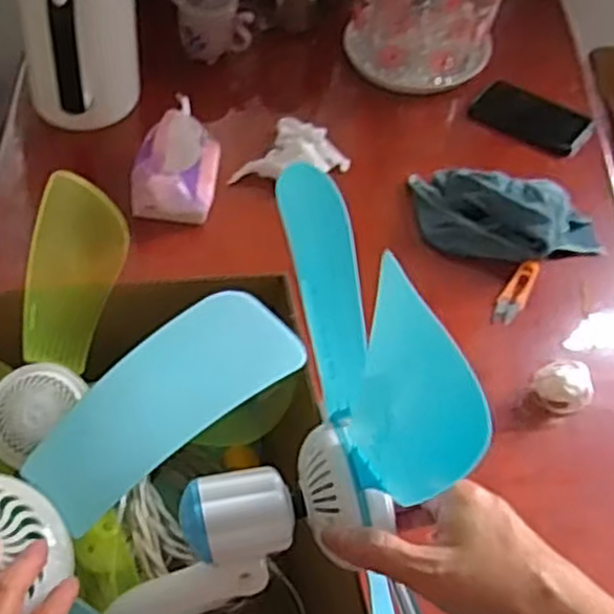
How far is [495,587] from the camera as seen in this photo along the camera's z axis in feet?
1.145

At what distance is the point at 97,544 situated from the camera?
1.658 ft

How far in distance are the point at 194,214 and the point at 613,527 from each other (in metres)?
0.528

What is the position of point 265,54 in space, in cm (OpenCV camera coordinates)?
(-7.4, -35.5, 113.3)

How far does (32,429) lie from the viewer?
50.9 centimetres

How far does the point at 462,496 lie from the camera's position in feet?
1.272

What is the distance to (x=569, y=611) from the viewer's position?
0.336m

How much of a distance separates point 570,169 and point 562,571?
726mm

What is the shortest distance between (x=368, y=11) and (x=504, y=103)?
209mm

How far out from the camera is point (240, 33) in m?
1.040

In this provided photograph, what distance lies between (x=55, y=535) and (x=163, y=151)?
0.540 metres

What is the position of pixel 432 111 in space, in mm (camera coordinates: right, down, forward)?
(148, -247, 1079)

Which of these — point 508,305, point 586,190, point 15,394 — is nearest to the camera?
point 15,394

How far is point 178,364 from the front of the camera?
20.47 inches

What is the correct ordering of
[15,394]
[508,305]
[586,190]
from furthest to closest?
1. [586,190]
2. [508,305]
3. [15,394]

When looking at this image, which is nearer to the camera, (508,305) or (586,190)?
(508,305)

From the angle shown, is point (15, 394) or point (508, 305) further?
point (508, 305)

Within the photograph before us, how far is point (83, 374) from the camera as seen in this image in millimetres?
544

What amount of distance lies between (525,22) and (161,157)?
61.3 centimetres

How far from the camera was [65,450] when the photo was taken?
0.466 meters

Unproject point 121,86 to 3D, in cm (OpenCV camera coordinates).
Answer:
(-24.5, -27.9, 96.6)

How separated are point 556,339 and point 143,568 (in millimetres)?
533
